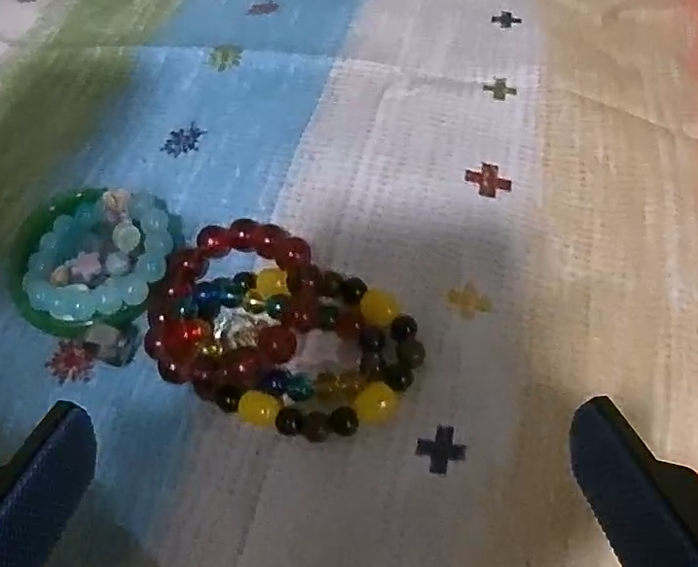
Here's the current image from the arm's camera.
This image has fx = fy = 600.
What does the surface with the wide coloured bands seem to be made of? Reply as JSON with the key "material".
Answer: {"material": "fabric"}
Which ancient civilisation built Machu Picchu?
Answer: The Inca
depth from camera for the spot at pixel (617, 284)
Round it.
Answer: Estimated at 0.22 meters.
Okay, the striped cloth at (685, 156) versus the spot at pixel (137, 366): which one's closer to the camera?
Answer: Looks like the spot at pixel (137, 366).
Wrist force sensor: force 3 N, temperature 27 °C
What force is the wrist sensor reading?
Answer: The wrist sensor is reading a force of 3 N.
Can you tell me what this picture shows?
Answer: It shows several colourful beaded bracelets lying close together in front of the two dark fingers of a gripper.
